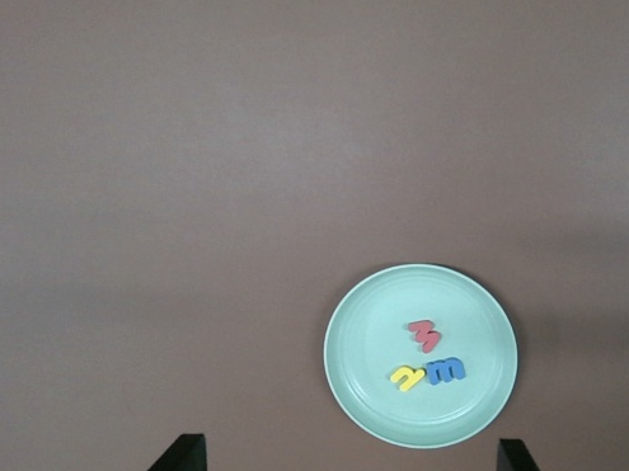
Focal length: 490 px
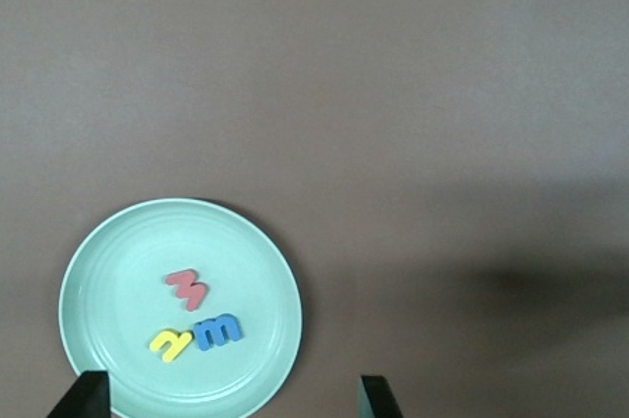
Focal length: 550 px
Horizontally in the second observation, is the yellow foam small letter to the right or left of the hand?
left
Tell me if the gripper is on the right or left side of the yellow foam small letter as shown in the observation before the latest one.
left
